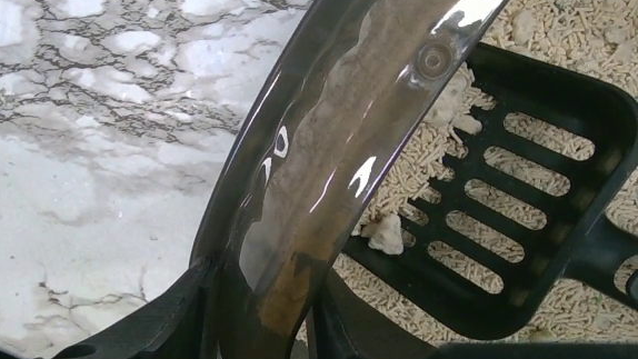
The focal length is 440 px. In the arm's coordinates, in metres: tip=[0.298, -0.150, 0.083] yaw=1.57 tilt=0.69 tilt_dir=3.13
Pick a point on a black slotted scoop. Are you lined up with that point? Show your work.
Black slotted scoop: pixel (575, 245)
Where the gripper would land if it went straight down: (266, 267)
Offset right in the image: about 0.111 m
Offset up in the image: about 0.005 m
Image right, in the arm's axes = (cos(yaw), sin(yaw)) = (cos(1.57), sin(1.57)) = (0.001, 1.000)
Image up, in the arm's axes = (-sin(yaw), cos(yaw)) = (-1.000, 0.001)
Move = offset right * image right + offset up * image up = 0.111 * (0.001, 1.000) + 0.005 * (-1.000, 0.001) = (-0.005, 0.111) m
Target = tip + move = (0.298, -0.150) + (-0.005, 0.111) = (0.293, -0.039) m
Distance to move = sqrt((-0.005)^2 + 0.111^2) = 0.111 m
Lined up (within 0.02 m)? 0.111 >= 0.02, so no
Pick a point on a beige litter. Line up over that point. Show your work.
Beige litter: pixel (572, 18)
Where the gripper would land if it went straight down: (266, 267)
Offset right in the image: about 0.122 m
Offset up in the image: about 0.090 m
Image right, in the arm's axes = (cos(yaw), sin(yaw)) = (cos(1.57), sin(1.57)) = (0.001, 1.000)
Image up, in the arm's axes = (-sin(yaw), cos(yaw)) = (-1.000, 0.001)
Move = offset right * image right + offset up * image up = 0.122 * (0.001, 1.000) + 0.090 * (-1.000, 0.001) = (-0.090, 0.122) m
Target = tip + move = (0.298, -0.150) + (-0.090, 0.122) = (0.208, -0.028) m
Distance to move = sqrt((-0.090)^2 + 0.122^2) = 0.152 m
Lined up already (within 0.02 m)? 0.152 >= 0.02, so no
